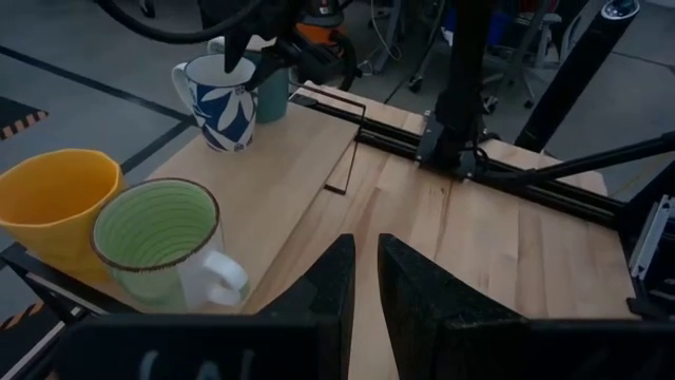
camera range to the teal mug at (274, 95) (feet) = 1.6
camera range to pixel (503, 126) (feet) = 8.0
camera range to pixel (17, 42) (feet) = 8.0
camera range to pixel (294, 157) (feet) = 1.6
